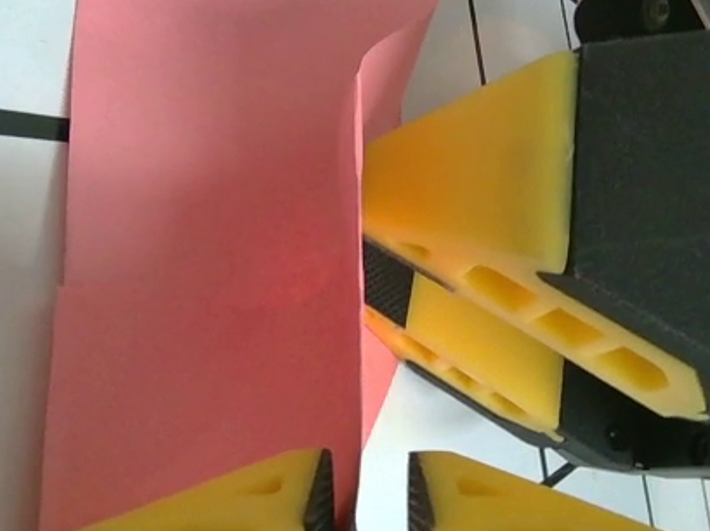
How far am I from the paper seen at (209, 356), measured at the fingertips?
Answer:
1.6 in
